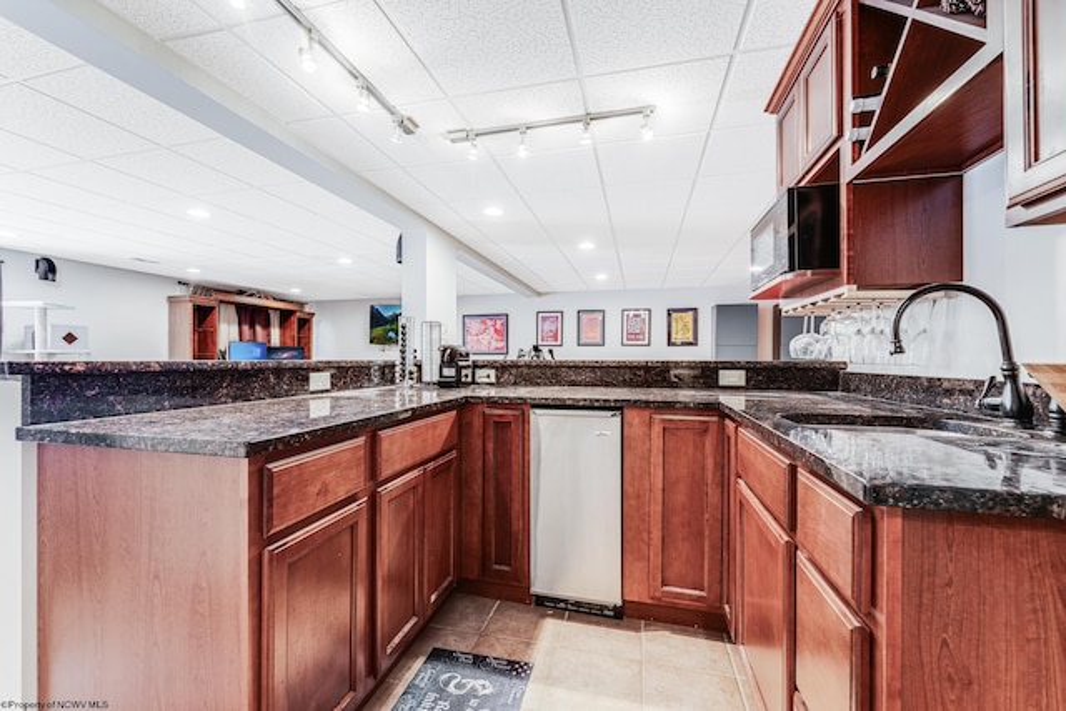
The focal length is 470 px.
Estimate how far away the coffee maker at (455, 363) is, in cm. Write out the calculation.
Edge pixels: (455, 345), (455, 386)
Physical size: about 23.3 cm
Apparent size = 386 - 345 = 41 px
Distance = focal length * physical size / apparent size = 470 * 23.3 / 41 = 267.1 cm
